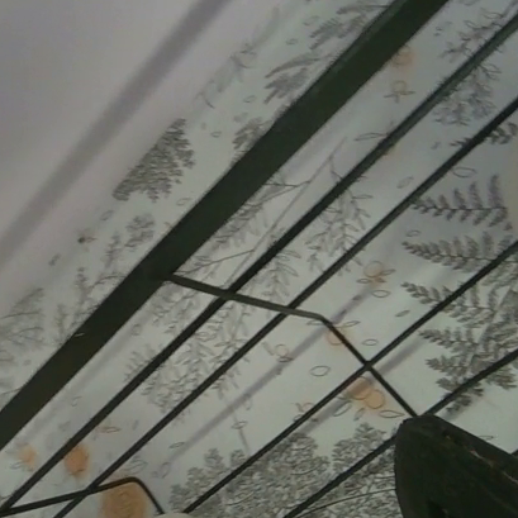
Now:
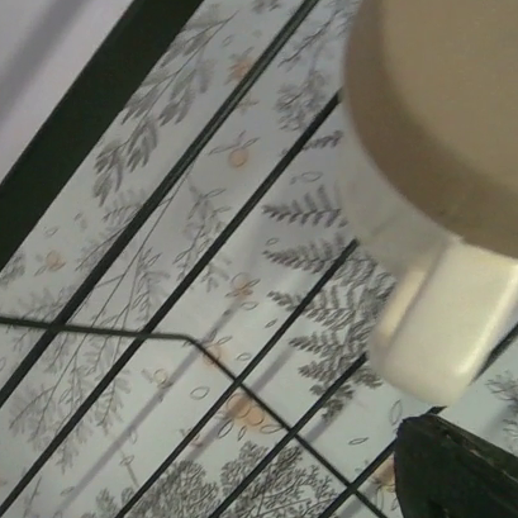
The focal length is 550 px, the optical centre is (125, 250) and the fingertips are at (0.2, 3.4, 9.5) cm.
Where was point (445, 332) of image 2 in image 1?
out of view
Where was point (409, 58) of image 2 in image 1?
out of view
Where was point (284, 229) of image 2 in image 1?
[427, 223]
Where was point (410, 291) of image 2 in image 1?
out of view
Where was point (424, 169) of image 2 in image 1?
out of view
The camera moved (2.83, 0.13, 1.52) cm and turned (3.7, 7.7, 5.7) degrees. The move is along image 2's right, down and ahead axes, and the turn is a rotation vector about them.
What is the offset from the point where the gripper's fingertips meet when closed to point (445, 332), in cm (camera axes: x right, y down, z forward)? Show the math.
In image 1: out of view, so can't triangulate
Depth ≈ 11.3 cm
Right of the camera = (x - centre x) × depth / focal length = (445 - 125) × 11.3 / 550 = 6.6 cm
Down from the camera = (y - centre y) × depth / focal length = (332 - 250) × 11.3 / 550 = 1.7 cm
From the fingertips = (right, down, depth) - fingertips = (6.6, 1.7, 11.3) - (0.2, 3.4, 9.5) = (6.4, -1.7, 1.8) cm
Would closing now pinch that exact spot? no
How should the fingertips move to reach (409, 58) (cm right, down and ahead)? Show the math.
In image 1: out of view, so can't triangulate
Depth ≈ 10.9 cm
Right of the camera = (x - centre x) × depth / focal length = (409 - 125) × 10.9 / 550 = 5.6 cm
Down from the camera = (y - centre y) × depth / focal length = (58 - 250) × 10.9 / 550 = -3.8 cm
From the fingertips = (right, down, depth) - fingertips = (5.6, -3.8, 10.9) - (0.2, 3.4, 9.5) = (5.4, -7.2, 1.4) cm
Would closing now pinch that exact spot? no
